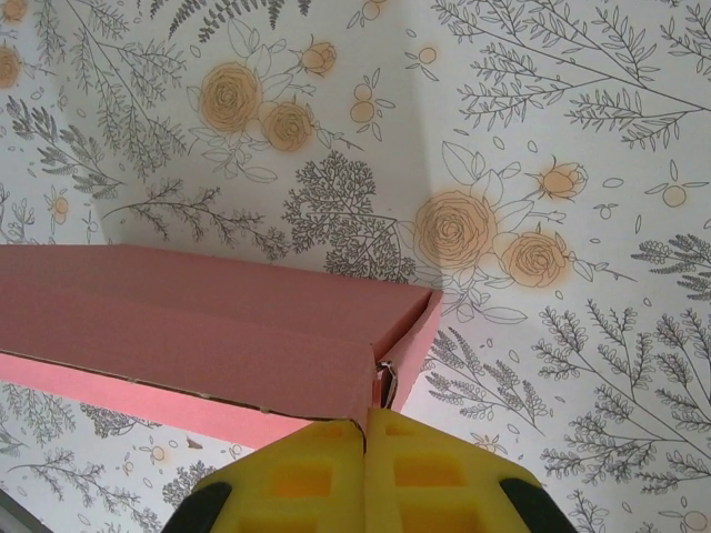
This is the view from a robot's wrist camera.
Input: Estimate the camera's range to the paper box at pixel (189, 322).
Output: 0.138 m
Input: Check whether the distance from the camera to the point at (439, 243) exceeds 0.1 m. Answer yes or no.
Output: Yes
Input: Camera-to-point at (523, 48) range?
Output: 0.205 m
